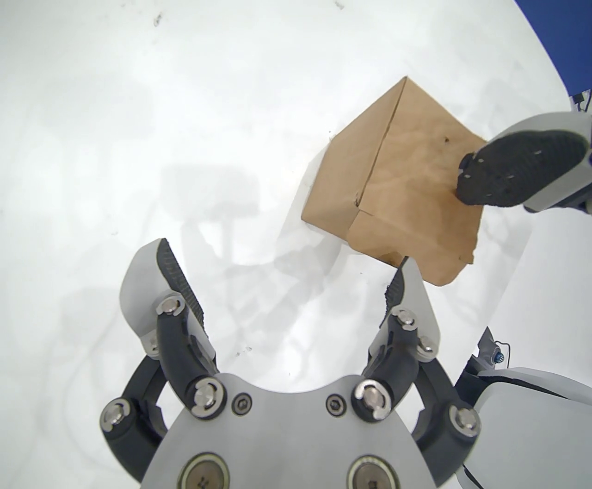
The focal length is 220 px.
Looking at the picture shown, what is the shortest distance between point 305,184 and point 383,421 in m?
0.164

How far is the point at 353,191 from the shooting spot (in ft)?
0.379

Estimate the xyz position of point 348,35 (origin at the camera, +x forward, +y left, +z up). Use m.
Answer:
(0.192, -0.056, 0.198)

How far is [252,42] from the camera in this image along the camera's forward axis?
0.168 m

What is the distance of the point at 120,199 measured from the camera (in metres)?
0.147

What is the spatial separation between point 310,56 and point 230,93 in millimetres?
80

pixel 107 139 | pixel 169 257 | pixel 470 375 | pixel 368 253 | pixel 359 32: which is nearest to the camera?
pixel 169 257

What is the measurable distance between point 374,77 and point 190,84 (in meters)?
0.165

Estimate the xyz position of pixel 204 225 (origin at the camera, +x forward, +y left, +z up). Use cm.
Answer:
(16.3, 6.2, 1.9)

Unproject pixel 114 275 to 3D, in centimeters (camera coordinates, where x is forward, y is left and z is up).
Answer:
(14.7, 11.9, -1.7)

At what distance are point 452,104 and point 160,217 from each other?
1.023 feet

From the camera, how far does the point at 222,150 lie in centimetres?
16.5

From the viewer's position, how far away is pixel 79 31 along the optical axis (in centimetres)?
13.3

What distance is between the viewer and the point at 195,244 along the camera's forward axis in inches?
6.38

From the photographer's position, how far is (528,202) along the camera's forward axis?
0.105 meters

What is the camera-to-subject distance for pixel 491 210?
0.254m

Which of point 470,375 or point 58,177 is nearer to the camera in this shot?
point 58,177

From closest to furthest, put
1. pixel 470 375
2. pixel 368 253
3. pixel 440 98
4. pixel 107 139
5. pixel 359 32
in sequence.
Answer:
1. pixel 368 253
2. pixel 107 139
3. pixel 359 32
4. pixel 440 98
5. pixel 470 375

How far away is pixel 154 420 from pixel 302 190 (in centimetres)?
16.7

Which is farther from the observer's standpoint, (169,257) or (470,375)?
(470,375)

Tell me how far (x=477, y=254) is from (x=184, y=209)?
0.310 m

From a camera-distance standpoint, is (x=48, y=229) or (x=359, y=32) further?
(x=359, y=32)

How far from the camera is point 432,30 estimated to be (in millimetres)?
220
